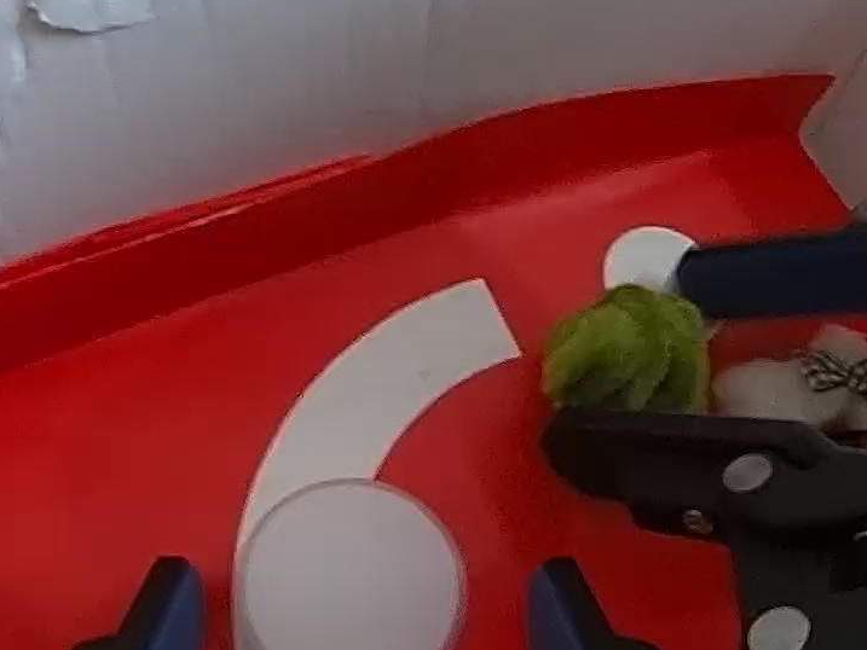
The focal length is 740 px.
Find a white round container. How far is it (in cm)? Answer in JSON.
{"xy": [351, 593], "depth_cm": 11.9}
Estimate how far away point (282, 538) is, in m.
0.121
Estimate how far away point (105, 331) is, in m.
0.142
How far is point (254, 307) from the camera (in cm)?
14.9
